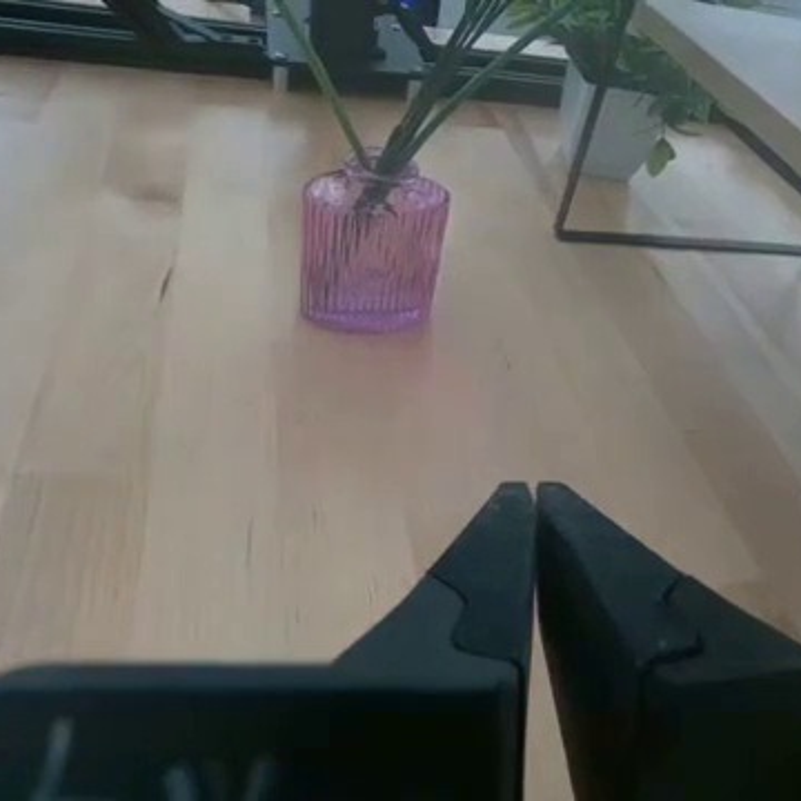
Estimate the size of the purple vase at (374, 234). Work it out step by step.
Real size ≈ 7.1 cm
Edges: (372, 331), (376, 177)
Size in the image = √((376 - 372)² + (331 - 177)²) = 154 px
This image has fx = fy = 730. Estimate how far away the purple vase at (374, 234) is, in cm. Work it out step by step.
Distance = focal length × real size / size in the image = 730 × 7.1 / 154 = 33.7 cm
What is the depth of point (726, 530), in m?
0.304
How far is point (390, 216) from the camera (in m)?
0.312
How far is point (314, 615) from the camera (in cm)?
24.1
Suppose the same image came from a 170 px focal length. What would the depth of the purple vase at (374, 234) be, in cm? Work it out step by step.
Distance = focal length × real size / size in the image = 170 × 7.1 / 154 = 7.8 cm
